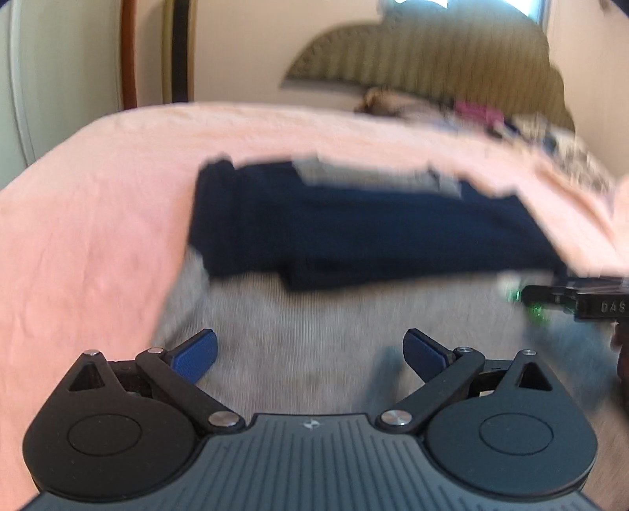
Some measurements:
Give me the depth of point (469, 82). 1.123m
What distance is point (309, 363) from the camera at? 0.140m
Is point (319, 135) less than 0.2m from the camera? Answer yes or no. no
depth check: point (166, 236) beyond point (243, 95)? Answer yes or no. no
So how far away from us is point (458, 241) in this picture? 0.221m
Tell me the distance from the camera to point (251, 22). 0.909m
Calculate the distance from point (243, 95) to point (251, 22). 0.348m
How far is point (166, 236) from point (319, 135)? 0.285m
